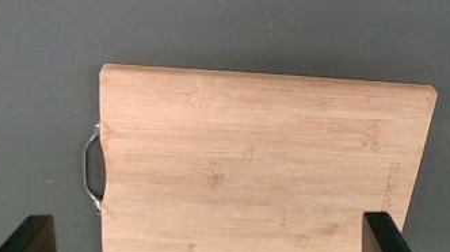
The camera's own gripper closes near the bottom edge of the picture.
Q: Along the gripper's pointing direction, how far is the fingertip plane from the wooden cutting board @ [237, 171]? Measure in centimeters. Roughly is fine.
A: Around 38 centimeters to go.
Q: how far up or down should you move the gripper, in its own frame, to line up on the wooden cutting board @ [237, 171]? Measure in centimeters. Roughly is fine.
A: It's 10 centimeters down in the gripper's frame.
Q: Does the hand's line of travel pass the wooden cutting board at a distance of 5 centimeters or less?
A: No
